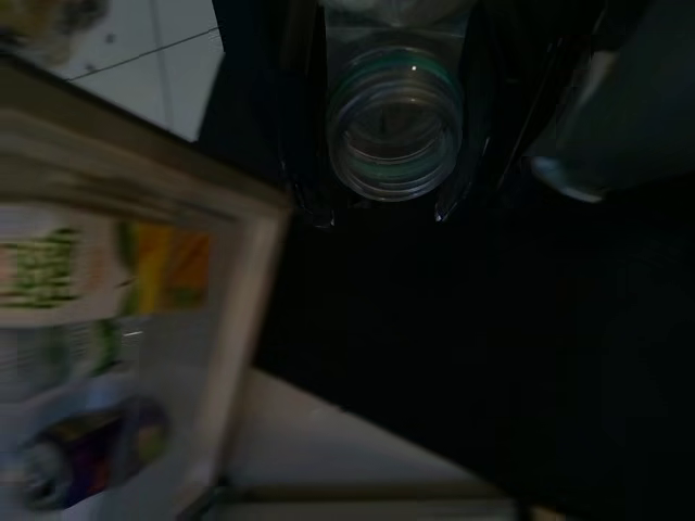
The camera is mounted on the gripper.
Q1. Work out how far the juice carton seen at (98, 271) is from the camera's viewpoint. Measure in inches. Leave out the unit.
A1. 12.4

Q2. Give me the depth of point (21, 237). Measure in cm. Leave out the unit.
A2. 26.9

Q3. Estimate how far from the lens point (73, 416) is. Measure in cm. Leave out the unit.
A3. 35.8

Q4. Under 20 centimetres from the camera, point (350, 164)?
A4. Yes

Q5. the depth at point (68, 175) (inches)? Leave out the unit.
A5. 12.9

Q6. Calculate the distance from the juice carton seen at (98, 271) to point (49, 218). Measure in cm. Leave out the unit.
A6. 5.0

